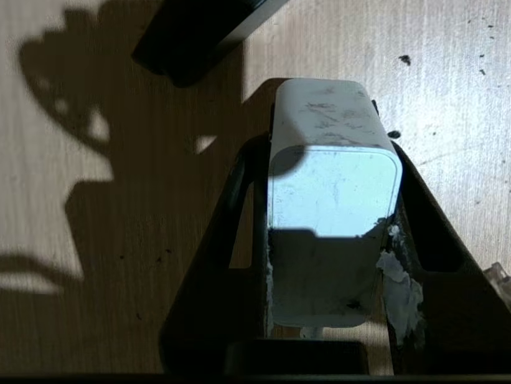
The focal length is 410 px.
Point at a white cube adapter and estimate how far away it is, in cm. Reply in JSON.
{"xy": [335, 161], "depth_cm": 8.8}
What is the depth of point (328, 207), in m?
0.093
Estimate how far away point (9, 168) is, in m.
0.142
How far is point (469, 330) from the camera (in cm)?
6.6
